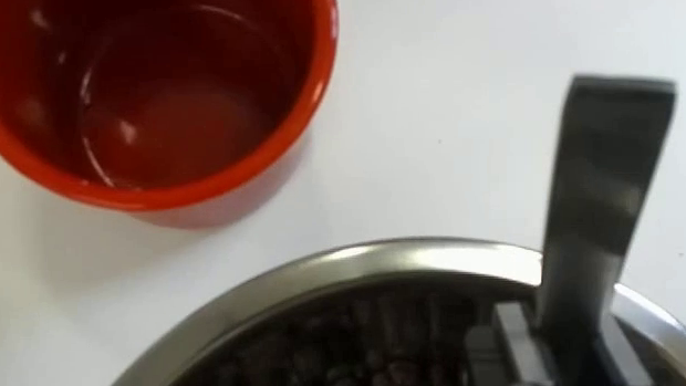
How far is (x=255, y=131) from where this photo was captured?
0.918 feet

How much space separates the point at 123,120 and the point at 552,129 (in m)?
0.15

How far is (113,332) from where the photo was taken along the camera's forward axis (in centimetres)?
27.0

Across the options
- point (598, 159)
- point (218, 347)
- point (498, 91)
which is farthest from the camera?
point (498, 91)

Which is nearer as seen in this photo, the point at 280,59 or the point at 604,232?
the point at 604,232

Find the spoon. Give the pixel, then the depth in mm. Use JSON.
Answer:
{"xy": [605, 187], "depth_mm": 136}

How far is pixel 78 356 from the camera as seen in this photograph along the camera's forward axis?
0.881 ft

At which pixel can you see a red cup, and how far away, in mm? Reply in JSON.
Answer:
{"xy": [158, 39], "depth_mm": 286}

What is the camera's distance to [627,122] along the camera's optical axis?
0.13 m

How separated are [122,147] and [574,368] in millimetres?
180

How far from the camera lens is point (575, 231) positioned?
0.14 m

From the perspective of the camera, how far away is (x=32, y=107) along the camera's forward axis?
0.775ft

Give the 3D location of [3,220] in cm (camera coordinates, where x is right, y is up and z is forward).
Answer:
(-11.1, -1.0, 27.7)

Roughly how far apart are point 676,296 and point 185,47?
0.19 metres

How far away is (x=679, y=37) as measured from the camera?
0.29 m

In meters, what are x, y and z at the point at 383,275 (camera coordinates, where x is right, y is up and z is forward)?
(0.010, -0.021, 0.200)

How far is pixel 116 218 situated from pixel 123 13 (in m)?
0.07

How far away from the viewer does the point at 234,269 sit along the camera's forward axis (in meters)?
0.28

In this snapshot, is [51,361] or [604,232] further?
[51,361]
